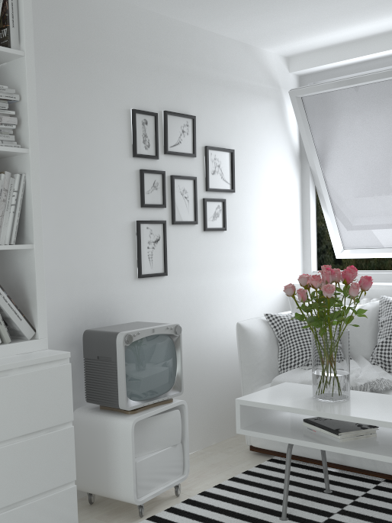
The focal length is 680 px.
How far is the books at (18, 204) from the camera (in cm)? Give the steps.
Opposite edges: (24, 173), (11, 245)
Actual size ≈ 29.4 cm
Size in the image = √((24 − 11)² + (245 − 173)²) = 73 px
Distance from the camera = focal length × actual size ÷ size in the image = 680 × 29.4 ÷ 73 = 273.9 cm
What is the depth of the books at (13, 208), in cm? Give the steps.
Opposite edges: (18, 173), (7, 244)
Actual size ≈ 29.1 cm
Size in the image = √((18 − 7)² + (244 − 173)²) = 72 px
Distance from the camera = focal length × actual size ÷ size in the image = 680 × 29.1 ÷ 72 = 274.8 cm
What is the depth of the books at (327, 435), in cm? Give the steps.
Opposite edges: (303, 431), (376, 436)
Actual size ≈ 31.9 cm
Size in the image = √((376 − 303)² + (436 − 431)²) = 73 px
Distance from the camera = focal length × actual size ÷ size in the image = 680 × 31.9 ÷ 73 = 297.2 cm
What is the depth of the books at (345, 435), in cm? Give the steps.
Opposite edges: (302, 425), (377, 430)
Actual size ≈ 33.2 cm
Size in the image = √((377 − 302)² + (430 − 425)²) = 75 px
Distance from the camera = focal length × actual size ÷ size in the image = 680 × 33.2 ÷ 75 = 301.0 cm
